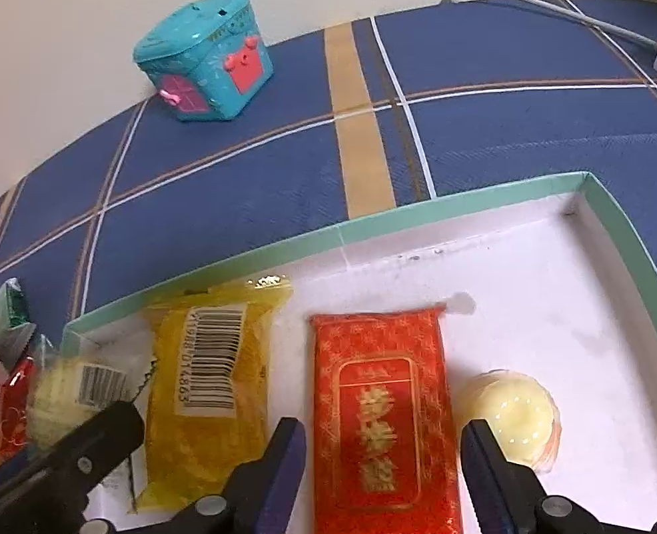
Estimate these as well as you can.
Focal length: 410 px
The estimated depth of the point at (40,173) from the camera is 38.9 cm.
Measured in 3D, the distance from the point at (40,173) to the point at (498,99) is 47.3 cm.
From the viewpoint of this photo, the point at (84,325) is 20.1 cm away.
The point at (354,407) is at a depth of 15.0 cm.
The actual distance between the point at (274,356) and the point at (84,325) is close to 11.5 cm.
